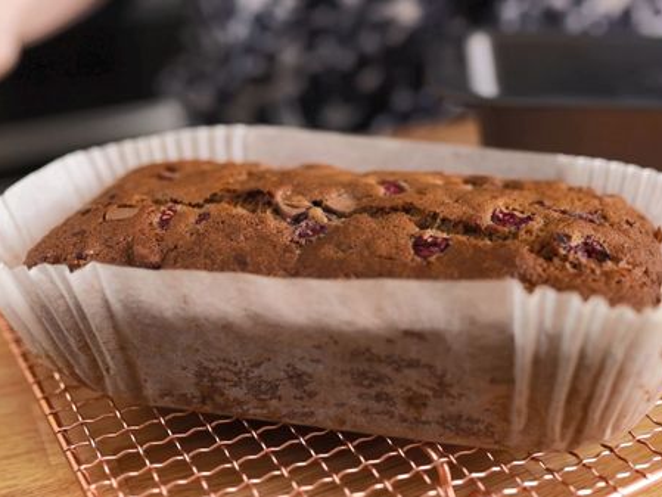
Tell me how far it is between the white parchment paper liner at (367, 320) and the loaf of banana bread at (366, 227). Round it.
5 cm
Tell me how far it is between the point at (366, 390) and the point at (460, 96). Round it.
21 cm
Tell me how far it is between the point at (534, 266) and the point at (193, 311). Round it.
12 cm
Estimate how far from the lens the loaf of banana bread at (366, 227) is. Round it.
49 cm
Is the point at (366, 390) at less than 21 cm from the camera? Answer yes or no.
no
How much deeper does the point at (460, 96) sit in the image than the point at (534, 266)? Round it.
17 cm
